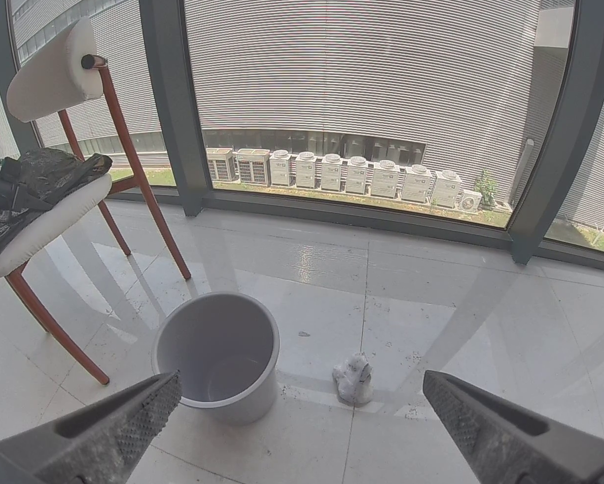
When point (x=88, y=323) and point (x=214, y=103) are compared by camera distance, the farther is point (x=214, y=103).
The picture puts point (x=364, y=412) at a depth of 51.0 centimetres.
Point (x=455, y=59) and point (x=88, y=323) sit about 145.9 centimetres from each other.
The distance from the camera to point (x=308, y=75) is 82.8 centimetres.
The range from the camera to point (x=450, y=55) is 65.2 centimetres.
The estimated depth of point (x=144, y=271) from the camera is 82.8 centimetres.
